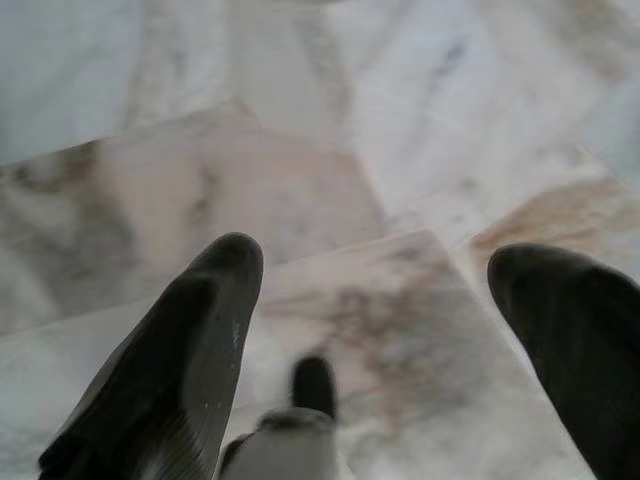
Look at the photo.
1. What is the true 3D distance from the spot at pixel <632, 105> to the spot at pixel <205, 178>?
The distance is about 83.2 cm.
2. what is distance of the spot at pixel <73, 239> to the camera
Roughly 77.8 cm.
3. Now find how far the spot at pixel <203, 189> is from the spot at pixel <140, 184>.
roughly 13.4 cm
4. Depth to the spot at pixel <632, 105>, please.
Depth: 77.5 cm.
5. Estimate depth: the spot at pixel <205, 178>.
The spot at pixel <205, 178> sits about 75.4 cm away.
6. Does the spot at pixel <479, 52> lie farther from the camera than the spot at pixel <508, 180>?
yep
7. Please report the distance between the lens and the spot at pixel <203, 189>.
Looks like 75.0 cm.
